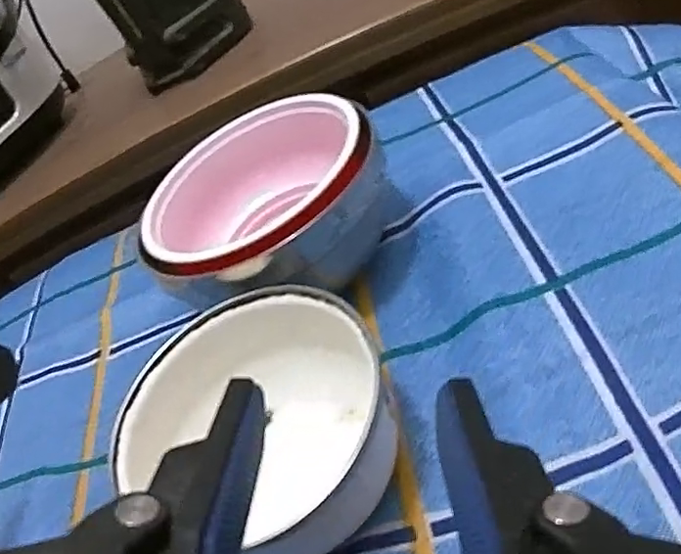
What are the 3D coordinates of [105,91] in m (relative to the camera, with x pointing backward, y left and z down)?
(-0.596, 0.257, -0.199)

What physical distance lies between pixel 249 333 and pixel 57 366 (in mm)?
183

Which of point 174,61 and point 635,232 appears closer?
point 635,232

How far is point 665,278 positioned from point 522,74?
0.190 m

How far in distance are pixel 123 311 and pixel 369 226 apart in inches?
6.98

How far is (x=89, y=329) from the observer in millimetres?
354

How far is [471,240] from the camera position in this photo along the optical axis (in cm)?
27.1

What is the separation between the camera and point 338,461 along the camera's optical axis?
22.3cm

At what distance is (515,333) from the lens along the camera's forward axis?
0.742 ft

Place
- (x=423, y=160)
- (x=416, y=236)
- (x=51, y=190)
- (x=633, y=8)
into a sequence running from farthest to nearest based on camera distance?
(x=51, y=190) > (x=633, y=8) > (x=423, y=160) > (x=416, y=236)

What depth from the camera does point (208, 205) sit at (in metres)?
0.319

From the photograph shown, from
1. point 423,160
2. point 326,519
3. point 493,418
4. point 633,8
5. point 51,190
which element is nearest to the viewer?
point 326,519

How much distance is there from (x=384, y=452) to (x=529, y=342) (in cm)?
7.6

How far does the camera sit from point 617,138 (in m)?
0.275

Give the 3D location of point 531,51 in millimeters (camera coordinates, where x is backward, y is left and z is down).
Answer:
(-367, -129, -150)

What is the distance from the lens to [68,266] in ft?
1.412

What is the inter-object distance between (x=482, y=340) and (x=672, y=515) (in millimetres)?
104

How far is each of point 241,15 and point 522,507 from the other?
509 mm

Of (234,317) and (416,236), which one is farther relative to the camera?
(416,236)

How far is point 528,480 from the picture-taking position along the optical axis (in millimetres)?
89

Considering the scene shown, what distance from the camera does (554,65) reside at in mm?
341

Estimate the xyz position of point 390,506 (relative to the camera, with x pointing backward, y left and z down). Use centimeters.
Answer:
(-19.8, -1.7, 8.0)
